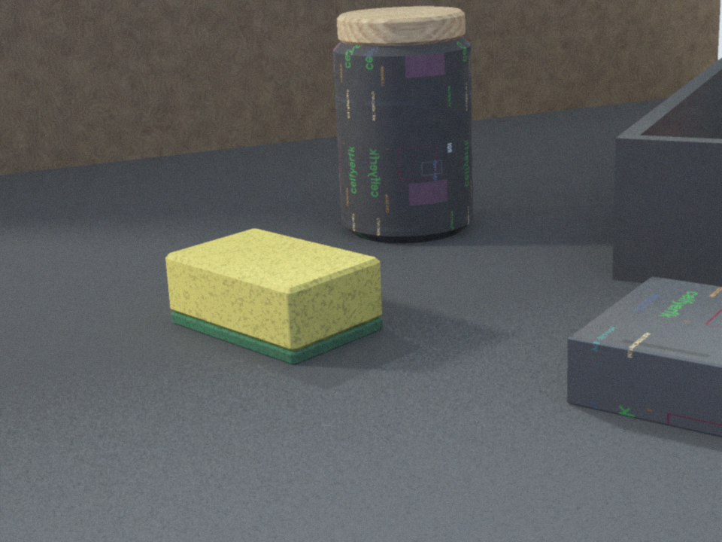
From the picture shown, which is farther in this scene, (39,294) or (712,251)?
(39,294)

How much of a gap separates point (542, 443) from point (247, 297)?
15.9cm

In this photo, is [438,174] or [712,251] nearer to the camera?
[712,251]

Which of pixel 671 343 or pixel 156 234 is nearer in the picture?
pixel 671 343

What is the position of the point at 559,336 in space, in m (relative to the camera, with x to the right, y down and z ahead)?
(0.091, 0.030, 0.540)

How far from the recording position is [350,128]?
68.3 centimetres

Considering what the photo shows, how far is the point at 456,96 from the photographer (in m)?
0.675

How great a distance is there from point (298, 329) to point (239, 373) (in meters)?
0.032

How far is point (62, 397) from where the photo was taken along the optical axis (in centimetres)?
49.8

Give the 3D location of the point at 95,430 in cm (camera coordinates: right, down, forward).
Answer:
(-10.5, 6.3, 46.5)

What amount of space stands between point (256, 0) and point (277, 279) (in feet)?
1.613

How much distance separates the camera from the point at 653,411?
1.469 ft

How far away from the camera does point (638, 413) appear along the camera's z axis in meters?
0.452

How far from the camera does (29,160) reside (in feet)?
3.046

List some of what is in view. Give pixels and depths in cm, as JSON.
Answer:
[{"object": "jar", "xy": [404, 123], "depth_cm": 66.7}]

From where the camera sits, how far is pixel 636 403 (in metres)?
0.451

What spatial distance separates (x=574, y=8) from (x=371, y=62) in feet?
1.504

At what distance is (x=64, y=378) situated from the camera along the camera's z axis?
20.38 inches
